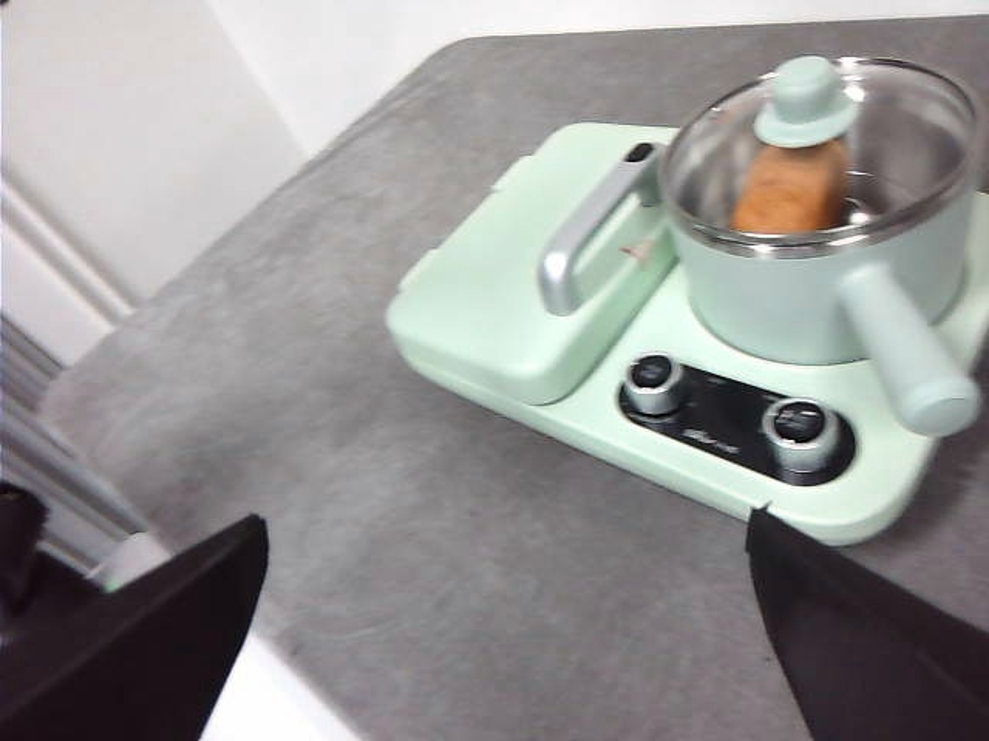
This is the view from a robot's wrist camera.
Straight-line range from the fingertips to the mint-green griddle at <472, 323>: 34.9 centimeters.
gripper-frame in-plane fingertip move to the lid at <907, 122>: Right: 21.4 centimeters, up: 5.9 centimeters.
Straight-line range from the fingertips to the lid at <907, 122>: 36.7 centimeters.
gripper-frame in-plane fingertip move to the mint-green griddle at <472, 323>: Left: 2.4 centimeters, down: 6.8 centimeters.
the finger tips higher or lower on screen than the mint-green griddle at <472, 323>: Lower.
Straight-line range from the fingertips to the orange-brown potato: 30.8 centimeters.
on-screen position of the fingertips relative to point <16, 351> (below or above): Below.
